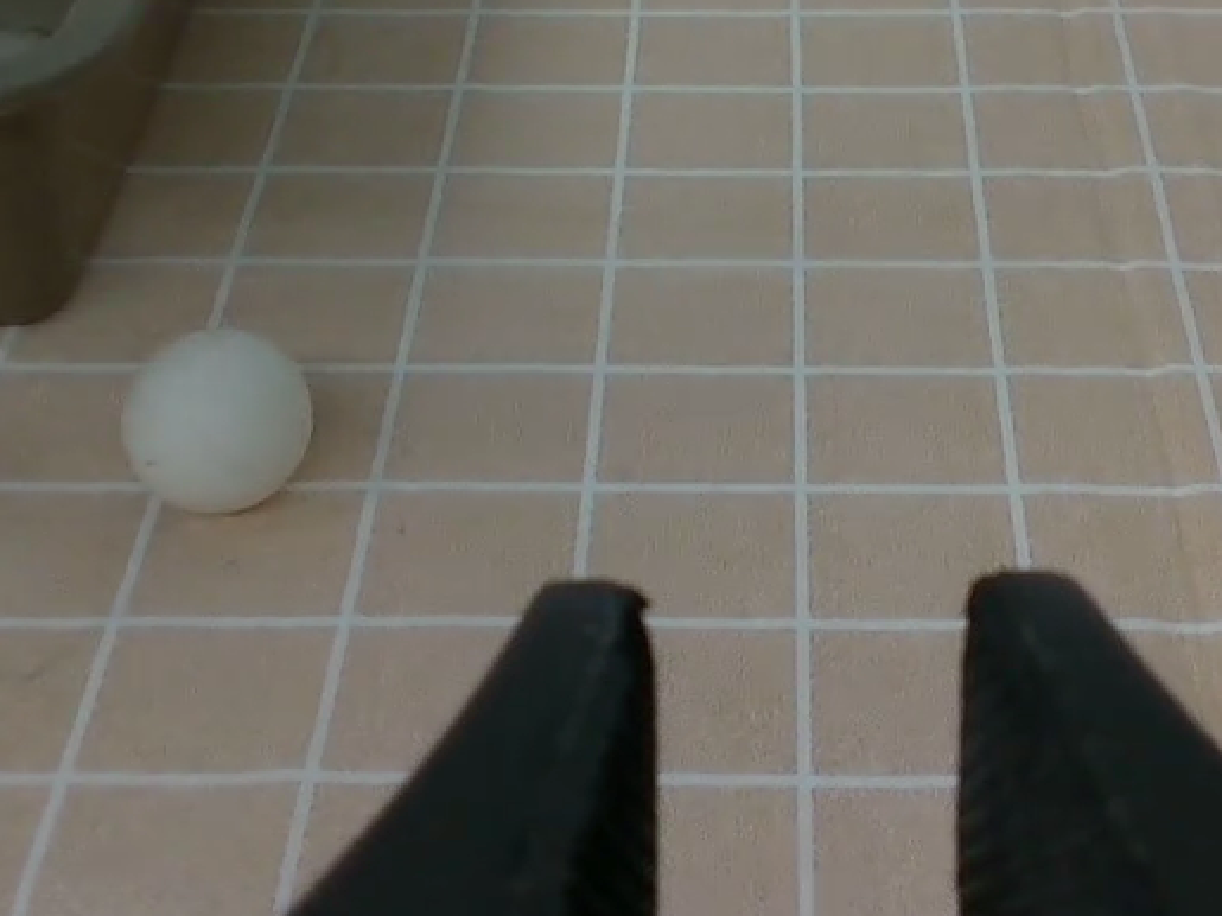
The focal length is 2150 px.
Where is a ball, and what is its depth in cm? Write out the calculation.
Location: (214, 402)
Edge pixels: (124, 422), (312, 422)
Span in the image = 312 - 124 = 188 px
Actual span ≈ 3.9 cm
Distance from the camera = focal length × actual span / span in the image = 2150 × 3.9 / 188 = 44.6 cm
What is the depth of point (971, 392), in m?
0.516
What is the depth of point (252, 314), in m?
0.538
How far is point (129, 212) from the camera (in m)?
0.570
